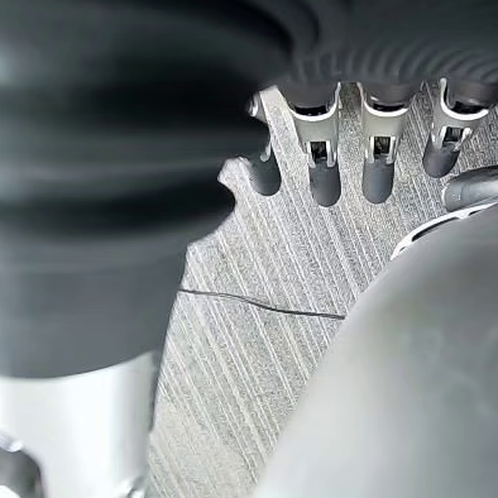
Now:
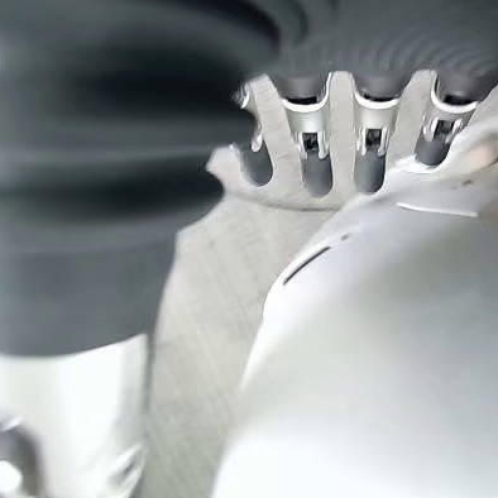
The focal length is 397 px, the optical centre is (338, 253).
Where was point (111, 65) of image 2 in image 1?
on the gripper
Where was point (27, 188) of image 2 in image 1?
on the gripper
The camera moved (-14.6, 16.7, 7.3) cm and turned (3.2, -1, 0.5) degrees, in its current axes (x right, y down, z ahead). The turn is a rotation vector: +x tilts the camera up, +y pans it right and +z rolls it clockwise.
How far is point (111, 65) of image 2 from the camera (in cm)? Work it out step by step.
Match in image 1: it moves with the camera, so can't triangulate
Estimated depth: about 4.1 cm
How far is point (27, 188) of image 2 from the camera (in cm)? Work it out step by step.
Match in image 1: it moves with the camera, so can't triangulate
Estimated depth: about 4.4 cm
